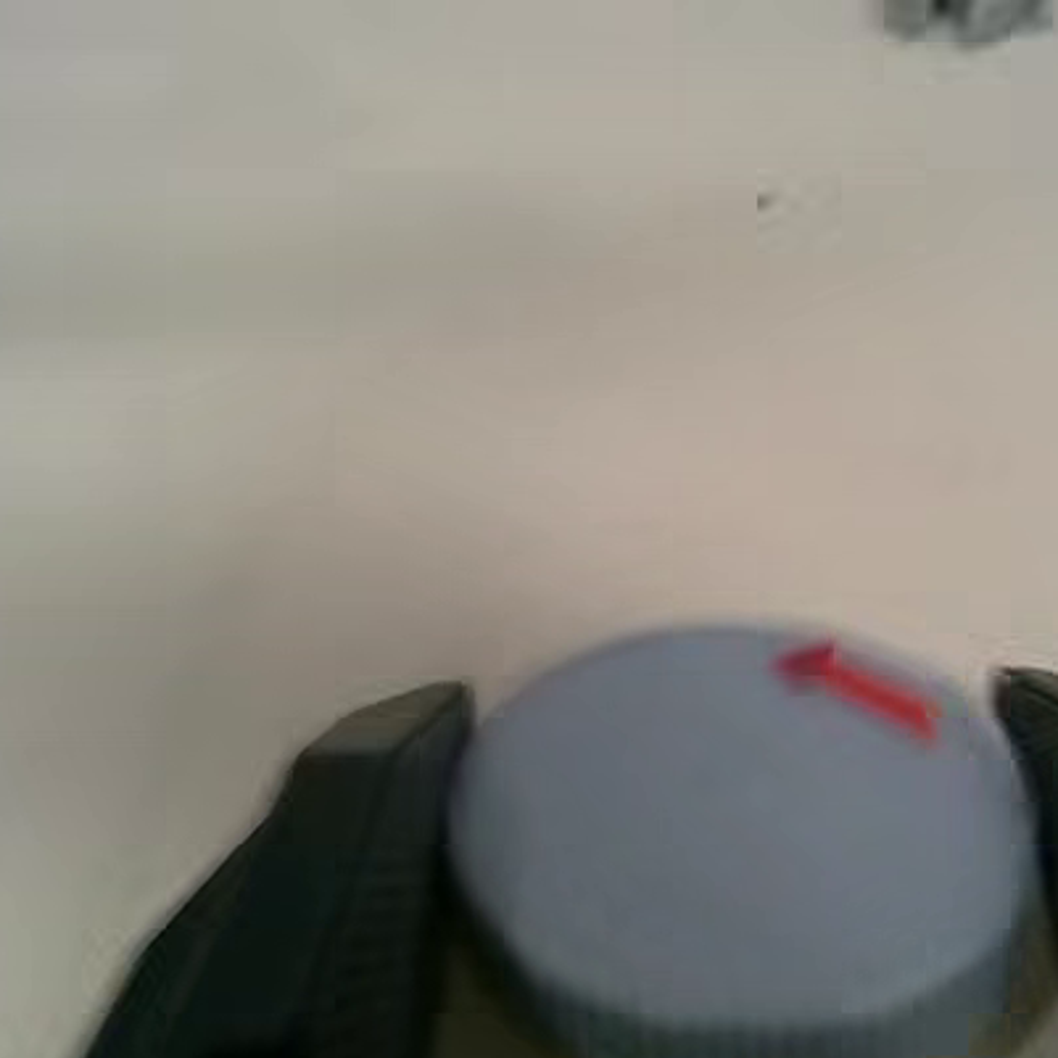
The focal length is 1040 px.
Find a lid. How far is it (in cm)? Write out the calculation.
Position in the image: (740, 850)
Edges: (460, 889), (1039, 853)
Size in the image = sqrt((1039 - 460)**2 + (889 - 853)**2) = 580 px
Real size ~ 4.6 cm
Distance = focal length * real size / size in the image = 1040 * 4.6 / 580 = 8.2 cm
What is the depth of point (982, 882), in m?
0.079
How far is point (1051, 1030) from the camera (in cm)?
9.1
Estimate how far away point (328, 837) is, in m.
0.068
